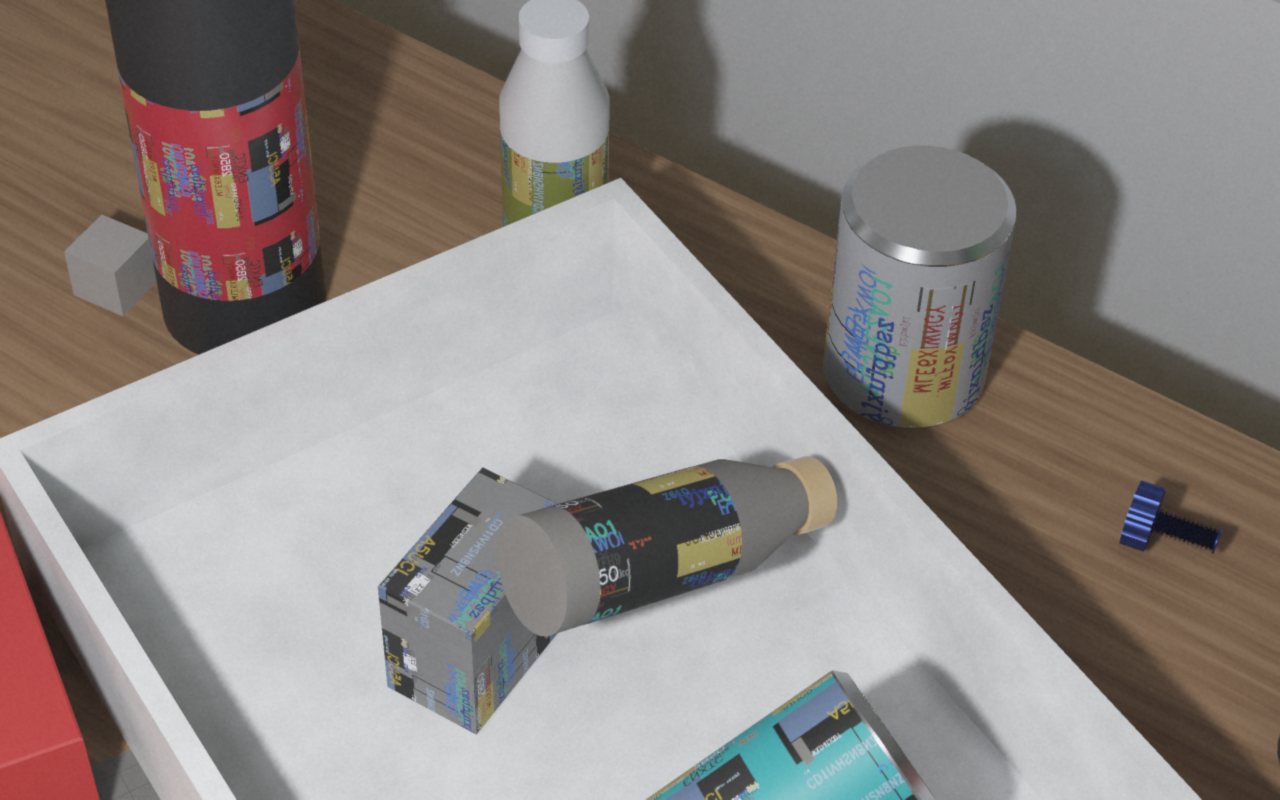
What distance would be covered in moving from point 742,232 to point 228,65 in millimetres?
292

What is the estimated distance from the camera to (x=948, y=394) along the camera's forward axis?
41.09 inches

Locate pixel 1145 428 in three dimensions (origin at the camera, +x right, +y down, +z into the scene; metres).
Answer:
(0.227, 0.013, 1.065)

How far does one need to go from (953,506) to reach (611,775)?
206 millimetres

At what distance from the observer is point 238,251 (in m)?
1.030

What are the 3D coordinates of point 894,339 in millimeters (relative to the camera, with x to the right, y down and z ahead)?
(109, -26, 1016)

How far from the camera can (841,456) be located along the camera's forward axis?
95.7cm

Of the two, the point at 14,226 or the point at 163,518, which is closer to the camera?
the point at 163,518

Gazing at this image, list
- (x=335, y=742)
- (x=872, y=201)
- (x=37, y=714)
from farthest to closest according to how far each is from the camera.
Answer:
(x=872, y=201) > (x=335, y=742) > (x=37, y=714)

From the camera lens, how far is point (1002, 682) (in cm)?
91.6

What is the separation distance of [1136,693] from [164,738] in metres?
0.391

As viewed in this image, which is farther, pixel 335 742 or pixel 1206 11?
pixel 1206 11

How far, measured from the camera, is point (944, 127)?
124.6 cm

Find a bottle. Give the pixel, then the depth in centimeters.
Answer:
(656, 538), 89.2 centimeters

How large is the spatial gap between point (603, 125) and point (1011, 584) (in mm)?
267

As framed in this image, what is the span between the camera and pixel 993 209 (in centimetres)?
99.8

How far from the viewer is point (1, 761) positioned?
86.1cm

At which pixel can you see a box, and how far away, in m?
[459, 609], 0.899 m

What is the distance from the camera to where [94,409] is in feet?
3.142
